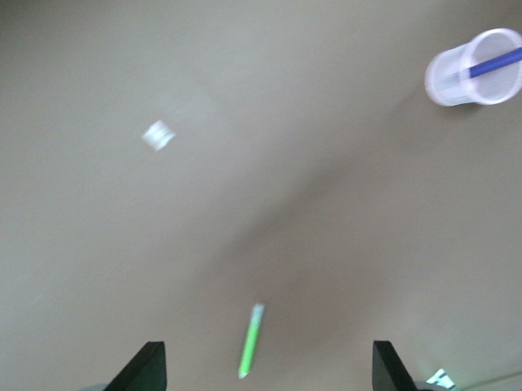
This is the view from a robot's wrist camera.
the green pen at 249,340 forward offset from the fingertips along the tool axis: 40.6 centimetres
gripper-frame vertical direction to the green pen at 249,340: Down
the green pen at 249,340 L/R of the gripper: Left
